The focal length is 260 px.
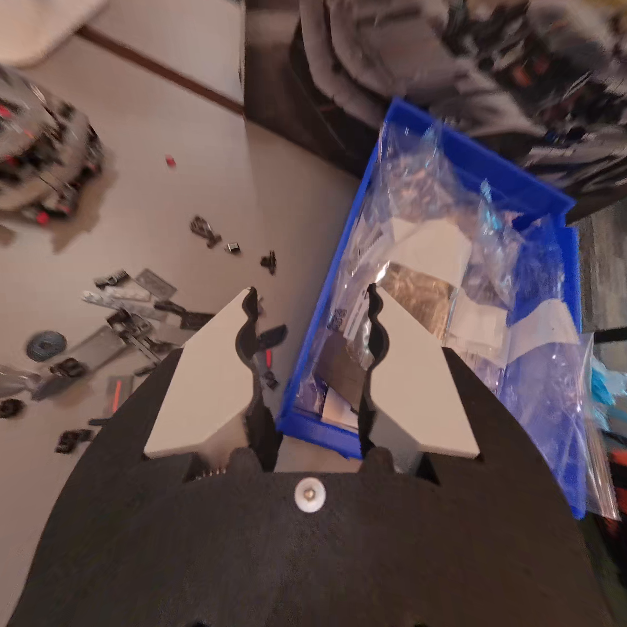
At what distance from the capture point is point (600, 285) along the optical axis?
1548 millimetres

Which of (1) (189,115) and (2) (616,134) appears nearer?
(2) (616,134)

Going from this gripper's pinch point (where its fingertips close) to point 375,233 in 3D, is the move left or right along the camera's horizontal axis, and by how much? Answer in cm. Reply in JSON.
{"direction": "right", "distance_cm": 4.5}

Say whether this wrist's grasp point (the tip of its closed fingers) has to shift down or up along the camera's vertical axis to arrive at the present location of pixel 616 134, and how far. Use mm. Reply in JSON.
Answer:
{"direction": "up", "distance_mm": 127}

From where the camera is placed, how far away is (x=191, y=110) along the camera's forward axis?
0.293 m

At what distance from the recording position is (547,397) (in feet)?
0.656

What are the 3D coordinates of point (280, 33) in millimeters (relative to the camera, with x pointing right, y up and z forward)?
(-28, 240, 226)

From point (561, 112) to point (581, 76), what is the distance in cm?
2.3

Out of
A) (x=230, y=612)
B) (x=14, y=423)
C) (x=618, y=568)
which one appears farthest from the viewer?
(x=618, y=568)

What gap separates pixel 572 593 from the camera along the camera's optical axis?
42 mm

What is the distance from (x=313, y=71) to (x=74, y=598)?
0.337 meters

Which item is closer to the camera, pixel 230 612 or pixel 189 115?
pixel 230 612

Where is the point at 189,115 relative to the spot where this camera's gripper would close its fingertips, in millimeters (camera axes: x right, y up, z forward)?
(-137, 204, 139)

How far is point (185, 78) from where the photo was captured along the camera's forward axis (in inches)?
11.92

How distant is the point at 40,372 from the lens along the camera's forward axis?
19.7 cm

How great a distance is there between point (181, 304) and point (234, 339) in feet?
0.564

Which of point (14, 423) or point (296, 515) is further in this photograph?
point (14, 423)

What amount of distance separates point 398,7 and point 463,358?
0.882 feet

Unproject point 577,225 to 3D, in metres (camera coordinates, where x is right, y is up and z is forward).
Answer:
(1.626, 0.541, 1.622)

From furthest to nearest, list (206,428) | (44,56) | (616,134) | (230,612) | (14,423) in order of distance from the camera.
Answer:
(44,56) > (616,134) > (14,423) > (206,428) > (230,612)

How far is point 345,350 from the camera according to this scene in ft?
0.657

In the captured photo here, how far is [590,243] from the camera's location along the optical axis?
5.335 ft

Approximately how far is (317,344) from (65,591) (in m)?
0.162

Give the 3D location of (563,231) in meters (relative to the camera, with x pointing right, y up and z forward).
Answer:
(0.244, 0.080, 0.257)

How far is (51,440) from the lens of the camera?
190 mm

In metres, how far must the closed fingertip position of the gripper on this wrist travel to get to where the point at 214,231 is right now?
0.164

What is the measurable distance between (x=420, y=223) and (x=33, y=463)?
31.8cm
